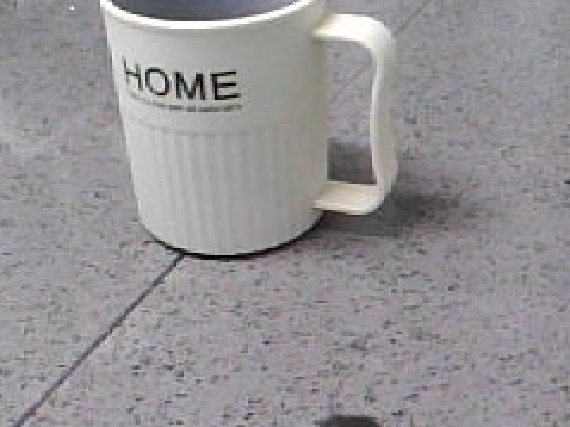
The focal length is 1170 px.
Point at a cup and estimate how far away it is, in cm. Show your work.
Pixel: (220, 29)
Opposite edges: (122, 117), (394, 67)
Span in the image = sqrt((394 - 122)**2 + (117 - 67)**2) = 277 px
True span ~ 10.0 cm
Distance = focal length * true span / span in the image = 1170 * 10.0 / 277 = 42.2 cm
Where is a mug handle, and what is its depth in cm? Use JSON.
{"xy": [358, 29], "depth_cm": 41.0}
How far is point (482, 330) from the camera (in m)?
0.398
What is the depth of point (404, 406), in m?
0.367
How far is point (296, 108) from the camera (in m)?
0.418
